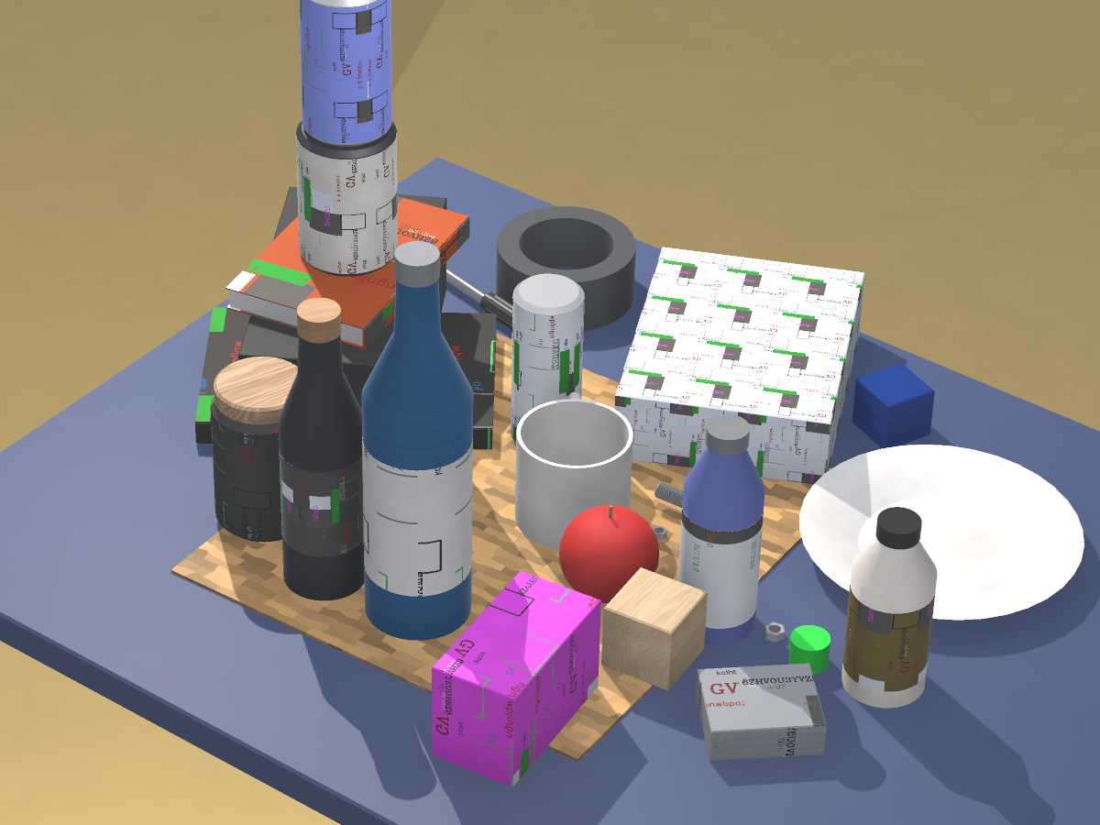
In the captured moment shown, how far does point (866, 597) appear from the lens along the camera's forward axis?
2.302 metres

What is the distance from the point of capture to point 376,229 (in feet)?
8.255

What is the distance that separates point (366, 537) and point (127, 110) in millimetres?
2196

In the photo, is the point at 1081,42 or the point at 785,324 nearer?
the point at 785,324

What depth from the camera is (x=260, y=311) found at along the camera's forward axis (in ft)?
8.272

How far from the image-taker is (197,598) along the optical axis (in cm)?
243.1

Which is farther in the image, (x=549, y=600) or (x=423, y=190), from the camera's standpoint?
(x=423, y=190)

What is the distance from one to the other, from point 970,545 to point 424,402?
45.7cm

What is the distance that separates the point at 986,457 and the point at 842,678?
27.0cm

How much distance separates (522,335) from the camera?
8.252ft

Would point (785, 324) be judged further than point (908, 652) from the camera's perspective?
Yes

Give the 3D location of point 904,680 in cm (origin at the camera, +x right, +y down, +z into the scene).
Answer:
(24.4, 18.4, 233.7)

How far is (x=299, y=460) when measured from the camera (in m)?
2.358

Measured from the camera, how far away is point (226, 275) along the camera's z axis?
4.161 metres

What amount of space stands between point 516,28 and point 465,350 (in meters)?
2.073

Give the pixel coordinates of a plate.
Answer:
(967, 527)

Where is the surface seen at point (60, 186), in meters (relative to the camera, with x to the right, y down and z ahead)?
(-0.622, -0.287, 4.316)

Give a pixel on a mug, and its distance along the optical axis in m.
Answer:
(569, 465), 2.535 m

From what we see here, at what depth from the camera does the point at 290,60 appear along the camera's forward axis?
4582 mm
